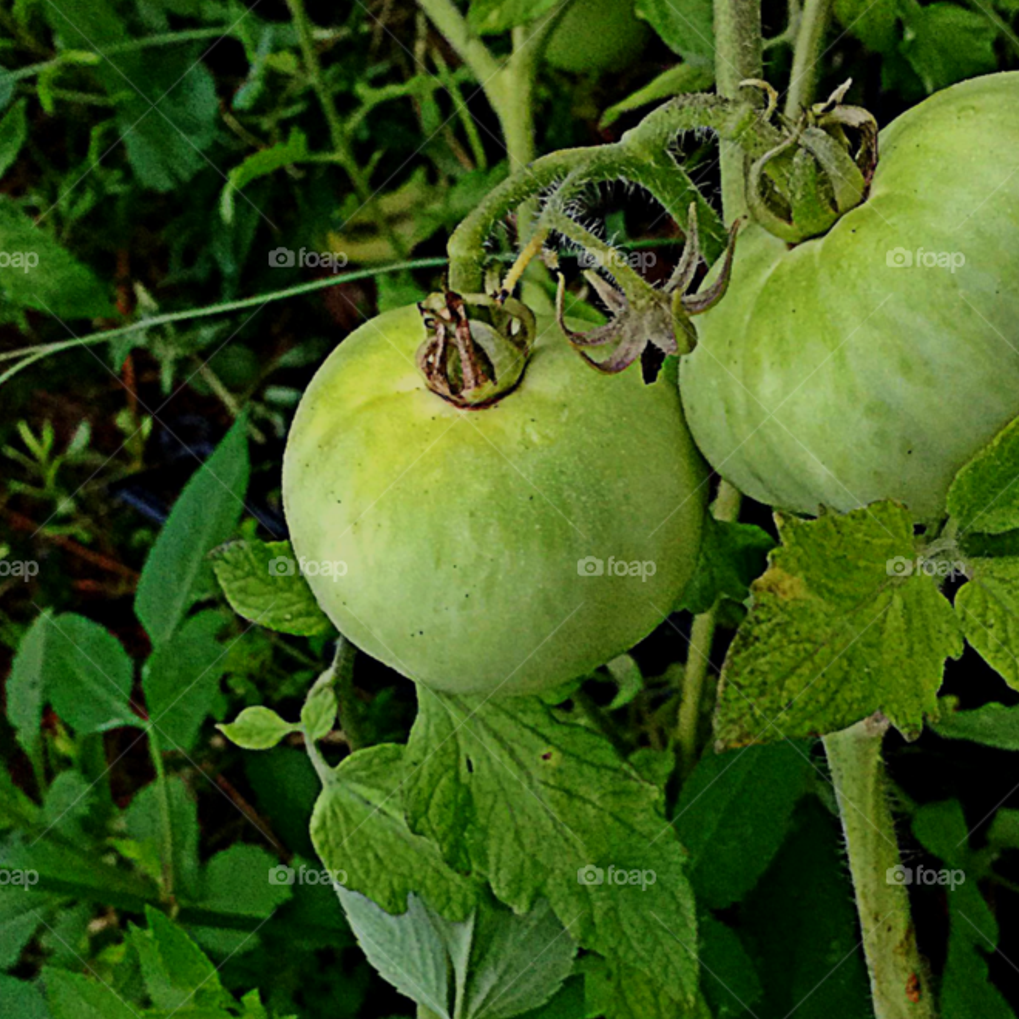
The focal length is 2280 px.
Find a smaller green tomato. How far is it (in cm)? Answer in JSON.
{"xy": [491, 513], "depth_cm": 35.8}
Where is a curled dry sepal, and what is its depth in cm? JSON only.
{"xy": [647, 311], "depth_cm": 35.5}
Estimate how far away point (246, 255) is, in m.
0.605
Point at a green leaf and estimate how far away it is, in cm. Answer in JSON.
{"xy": [553, 826], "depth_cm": 40.9}
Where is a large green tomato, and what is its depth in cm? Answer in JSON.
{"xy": [937, 298], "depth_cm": 33.8}
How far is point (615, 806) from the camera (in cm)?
41.0
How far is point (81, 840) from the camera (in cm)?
52.6
